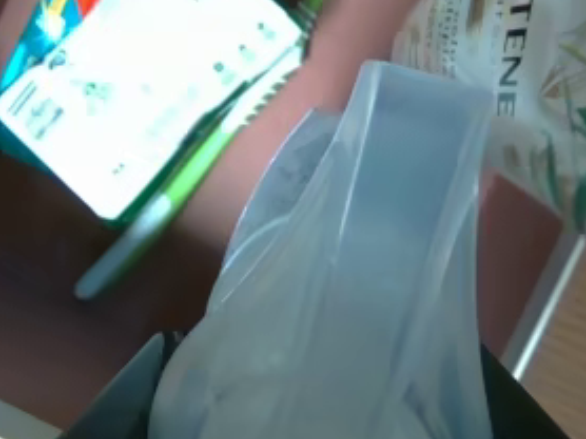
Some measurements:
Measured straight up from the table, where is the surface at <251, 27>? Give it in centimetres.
about 3.8 cm
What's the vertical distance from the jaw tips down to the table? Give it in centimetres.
about 15.0 cm
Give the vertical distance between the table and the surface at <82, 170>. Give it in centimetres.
about 3.7 cm
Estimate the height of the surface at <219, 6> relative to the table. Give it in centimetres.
about 3.9 cm
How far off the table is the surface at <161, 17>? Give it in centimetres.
about 4.0 cm
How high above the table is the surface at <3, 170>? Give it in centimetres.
about 0.0 cm
